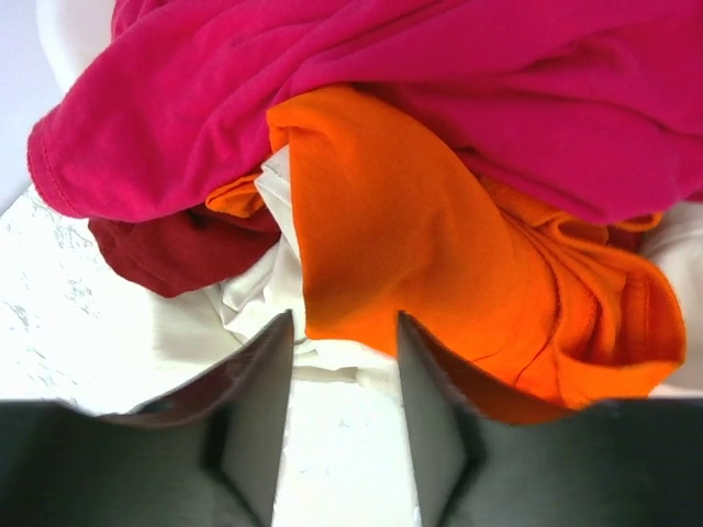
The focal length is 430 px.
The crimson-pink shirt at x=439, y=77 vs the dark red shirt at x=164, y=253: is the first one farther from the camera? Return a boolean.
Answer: false
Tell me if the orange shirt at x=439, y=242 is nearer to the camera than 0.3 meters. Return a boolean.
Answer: true
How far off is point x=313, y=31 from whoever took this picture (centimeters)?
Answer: About 14.8 centimeters.
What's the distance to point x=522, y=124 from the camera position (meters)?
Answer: Roughly 0.143 meters.
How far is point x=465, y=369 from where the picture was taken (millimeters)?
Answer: Roughly 94 millimeters from the viewpoint.
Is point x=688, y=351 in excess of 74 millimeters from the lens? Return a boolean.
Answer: true
